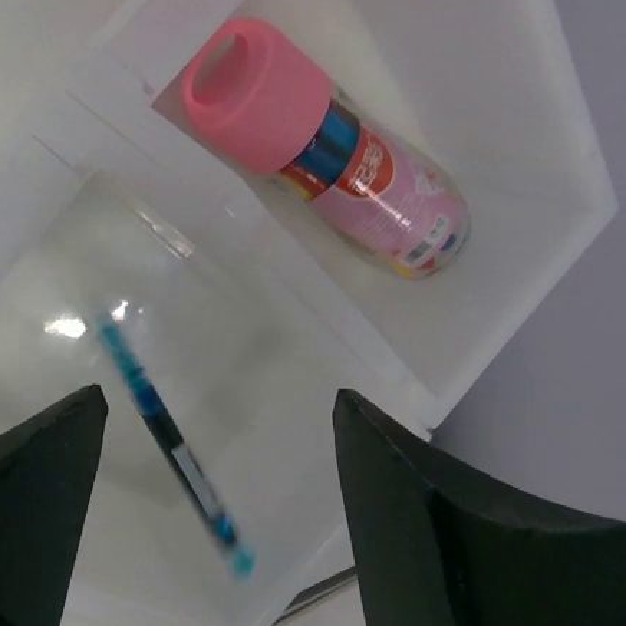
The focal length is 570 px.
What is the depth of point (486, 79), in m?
0.20
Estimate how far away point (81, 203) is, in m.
0.20
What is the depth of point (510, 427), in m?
0.35
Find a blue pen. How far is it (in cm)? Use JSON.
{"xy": [147, 398], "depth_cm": 23.1}
